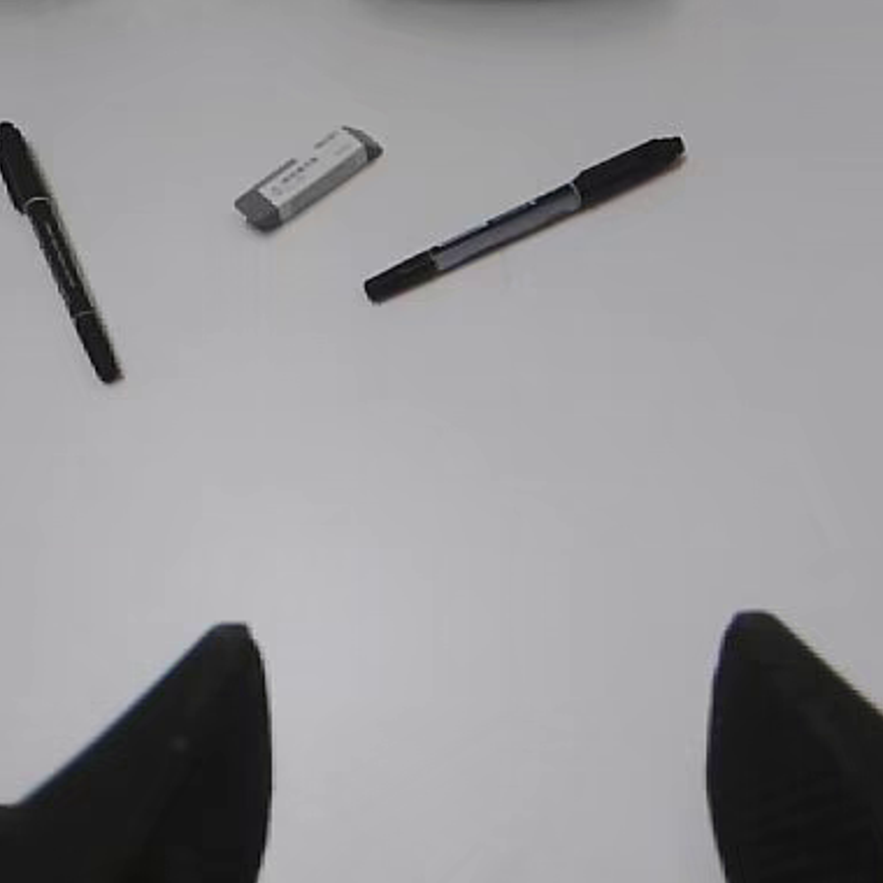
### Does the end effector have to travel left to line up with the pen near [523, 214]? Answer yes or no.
No

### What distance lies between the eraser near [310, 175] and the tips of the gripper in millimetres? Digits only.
360

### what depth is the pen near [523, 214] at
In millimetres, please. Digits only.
433

